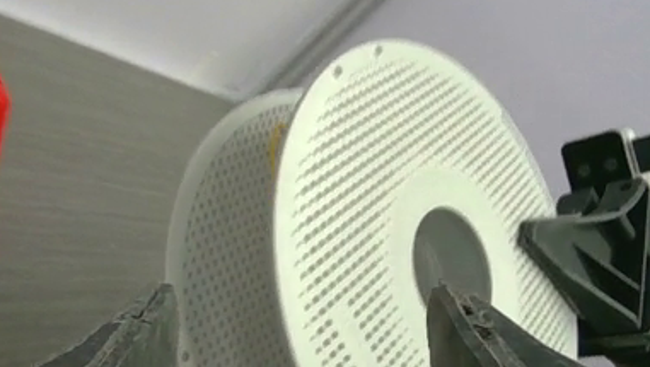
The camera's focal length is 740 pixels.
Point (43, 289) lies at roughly 46.0 cm from the camera.
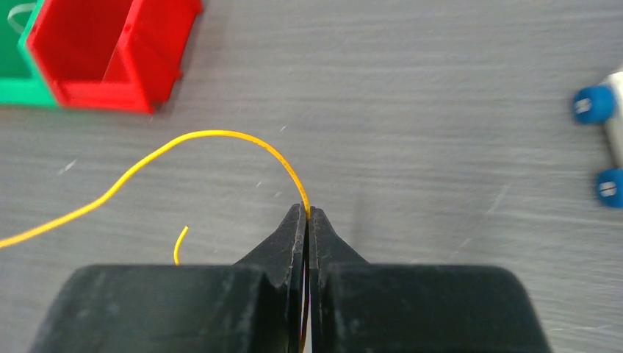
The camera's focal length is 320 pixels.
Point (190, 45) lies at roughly 36.4 cm from the camera.
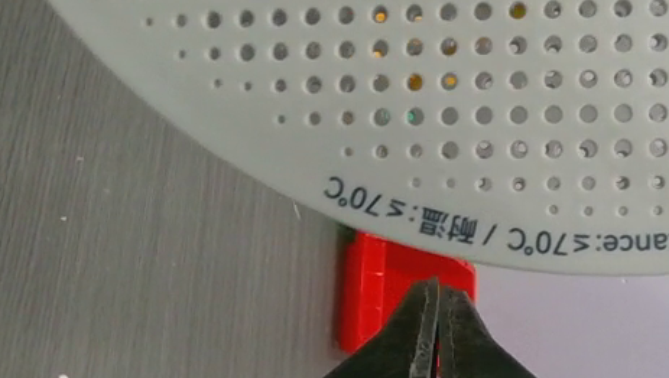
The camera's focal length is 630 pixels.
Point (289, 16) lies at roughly 8.7 cm from the camera.
